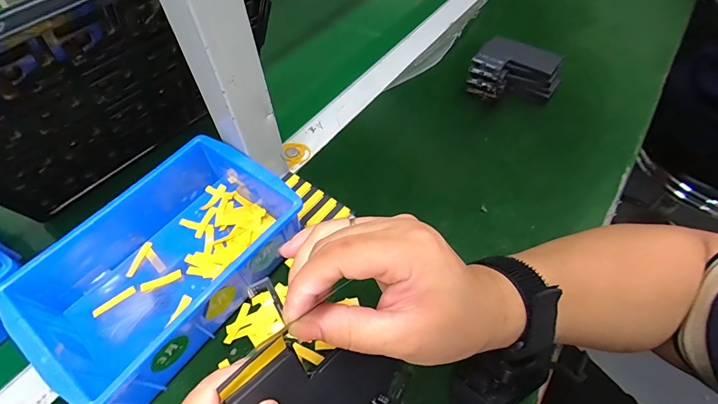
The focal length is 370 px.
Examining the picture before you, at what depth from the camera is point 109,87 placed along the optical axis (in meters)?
0.303

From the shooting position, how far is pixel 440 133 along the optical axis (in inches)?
16.64

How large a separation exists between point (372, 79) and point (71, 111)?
13.06 inches

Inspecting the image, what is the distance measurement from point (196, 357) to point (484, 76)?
41.1 cm

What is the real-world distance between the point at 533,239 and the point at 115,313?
378mm

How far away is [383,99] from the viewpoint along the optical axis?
46.9 cm

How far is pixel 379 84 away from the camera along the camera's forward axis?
0.485 meters

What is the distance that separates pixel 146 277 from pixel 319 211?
0.164m

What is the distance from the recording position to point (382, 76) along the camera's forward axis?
497 millimetres

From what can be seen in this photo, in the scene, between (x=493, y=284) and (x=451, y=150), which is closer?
(x=493, y=284)

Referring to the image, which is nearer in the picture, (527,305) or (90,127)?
(527,305)

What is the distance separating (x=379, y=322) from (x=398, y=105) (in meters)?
0.335

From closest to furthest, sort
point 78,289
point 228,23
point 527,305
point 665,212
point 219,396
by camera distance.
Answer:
point 219,396
point 527,305
point 228,23
point 78,289
point 665,212

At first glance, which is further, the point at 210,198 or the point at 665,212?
the point at 665,212

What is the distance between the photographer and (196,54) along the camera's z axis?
26.2 cm

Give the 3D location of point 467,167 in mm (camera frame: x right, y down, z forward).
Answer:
(116, -37, 392)

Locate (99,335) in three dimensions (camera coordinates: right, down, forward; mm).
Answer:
(-211, 108, 297)

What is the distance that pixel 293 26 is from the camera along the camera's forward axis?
156.5 cm

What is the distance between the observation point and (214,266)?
1.067ft

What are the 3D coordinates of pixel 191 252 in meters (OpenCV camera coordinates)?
(-0.155, 0.047, 0.337)

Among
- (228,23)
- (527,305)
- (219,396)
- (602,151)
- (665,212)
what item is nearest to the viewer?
(219,396)

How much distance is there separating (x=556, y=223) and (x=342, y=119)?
0.261m

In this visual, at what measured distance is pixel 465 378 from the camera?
22.9 centimetres
